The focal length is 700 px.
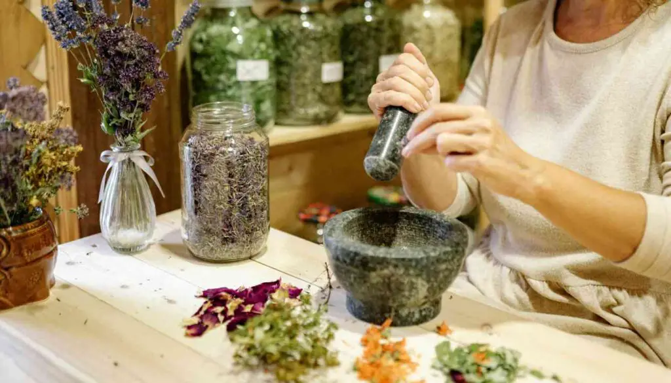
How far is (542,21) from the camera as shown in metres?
1.36

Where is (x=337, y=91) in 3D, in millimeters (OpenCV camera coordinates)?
(6, -266, 1855)

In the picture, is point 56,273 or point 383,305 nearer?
point 383,305

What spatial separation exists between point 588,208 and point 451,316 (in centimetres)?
25

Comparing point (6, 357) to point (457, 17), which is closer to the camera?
point (6, 357)

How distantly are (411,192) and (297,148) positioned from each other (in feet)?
2.54

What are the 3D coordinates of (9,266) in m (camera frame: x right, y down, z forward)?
(-0.48, 0.11, 1.02)

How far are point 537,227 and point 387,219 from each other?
0.30 m

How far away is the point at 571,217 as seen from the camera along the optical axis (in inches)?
39.8

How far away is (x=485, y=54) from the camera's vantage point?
55.9 inches

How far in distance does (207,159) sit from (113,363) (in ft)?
1.28

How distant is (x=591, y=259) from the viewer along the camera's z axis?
47.0 inches

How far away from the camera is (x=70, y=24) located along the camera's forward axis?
1.10 metres

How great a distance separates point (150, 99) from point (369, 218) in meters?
0.41

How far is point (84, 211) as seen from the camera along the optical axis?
1109 mm

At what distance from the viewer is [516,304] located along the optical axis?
126cm

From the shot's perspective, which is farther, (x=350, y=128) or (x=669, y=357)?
(x=350, y=128)

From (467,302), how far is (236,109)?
523 mm

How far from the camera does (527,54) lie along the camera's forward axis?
4.42ft

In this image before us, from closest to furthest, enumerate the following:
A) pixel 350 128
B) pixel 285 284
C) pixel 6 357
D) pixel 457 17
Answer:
1. pixel 6 357
2. pixel 285 284
3. pixel 350 128
4. pixel 457 17

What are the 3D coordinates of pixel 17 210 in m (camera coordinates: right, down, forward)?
(-0.47, 0.03, 1.03)

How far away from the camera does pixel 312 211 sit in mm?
2082

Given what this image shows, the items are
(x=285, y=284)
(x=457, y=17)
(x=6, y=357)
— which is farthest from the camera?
(x=457, y=17)
